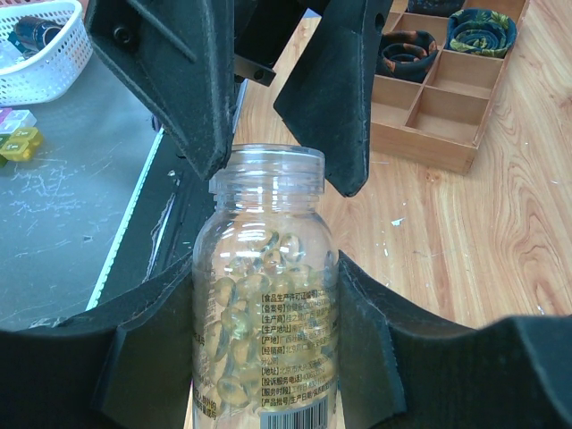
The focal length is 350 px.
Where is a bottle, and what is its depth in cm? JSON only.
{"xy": [264, 255], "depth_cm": 9.9}
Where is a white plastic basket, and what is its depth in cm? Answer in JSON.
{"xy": [42, 78], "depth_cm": 59.9}
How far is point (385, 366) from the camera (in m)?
0.07
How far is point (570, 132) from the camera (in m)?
0.44
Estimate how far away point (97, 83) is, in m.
0.65
